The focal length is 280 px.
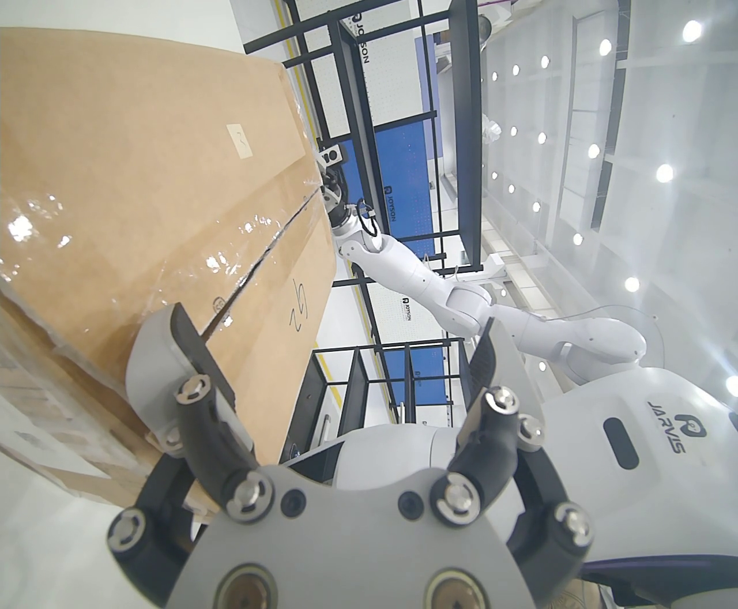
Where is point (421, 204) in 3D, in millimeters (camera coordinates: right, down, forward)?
(750, -1141, 2982)

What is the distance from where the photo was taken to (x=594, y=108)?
141.97 inches

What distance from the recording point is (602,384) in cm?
39.9

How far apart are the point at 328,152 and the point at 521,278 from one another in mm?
5635

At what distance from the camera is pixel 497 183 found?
5.230 meters

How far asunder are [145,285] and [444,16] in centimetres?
124.3

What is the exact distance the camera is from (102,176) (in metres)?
0.087

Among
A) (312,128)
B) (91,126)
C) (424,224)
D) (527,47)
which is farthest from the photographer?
(527,47)

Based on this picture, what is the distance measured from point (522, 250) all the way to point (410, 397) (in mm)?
5149

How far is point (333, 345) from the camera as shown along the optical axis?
8.408ft

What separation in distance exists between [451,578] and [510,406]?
4.5 centimetres

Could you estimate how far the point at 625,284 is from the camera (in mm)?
3750

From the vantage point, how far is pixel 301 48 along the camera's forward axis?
2.228 m

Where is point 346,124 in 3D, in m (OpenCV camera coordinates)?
(-0.058, -1.788, 2.616)

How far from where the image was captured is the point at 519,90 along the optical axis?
438.8 centimetres

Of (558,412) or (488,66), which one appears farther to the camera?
(488,66)

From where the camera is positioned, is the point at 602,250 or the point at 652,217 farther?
the point at 602,250

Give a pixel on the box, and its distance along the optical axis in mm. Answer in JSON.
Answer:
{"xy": [143, 173], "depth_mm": 103}
